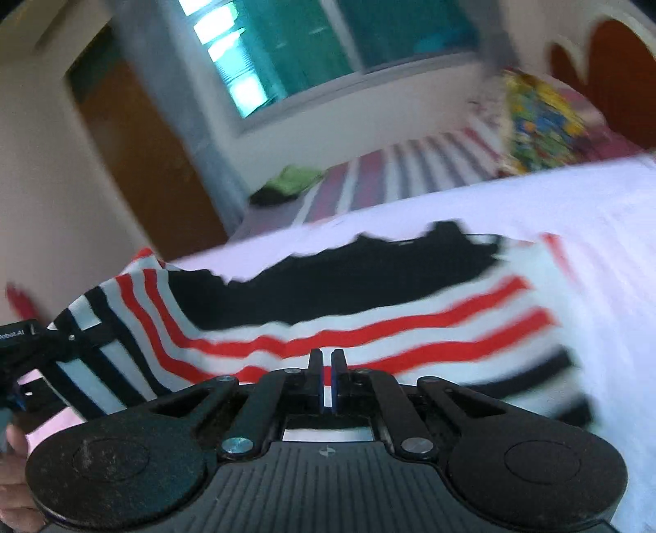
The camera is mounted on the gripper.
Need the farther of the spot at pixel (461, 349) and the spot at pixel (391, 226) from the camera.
The spot at pixel (391, 226) is more distant.
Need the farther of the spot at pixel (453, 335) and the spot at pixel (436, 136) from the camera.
The spot at pixel (436, 136) is more distant.
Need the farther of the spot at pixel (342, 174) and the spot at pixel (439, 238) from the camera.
The spot at pixel (342, 174) is more distant.
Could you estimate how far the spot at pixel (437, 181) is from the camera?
That's 104 centimetres.
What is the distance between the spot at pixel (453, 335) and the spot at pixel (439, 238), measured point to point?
About 12 centimetres.
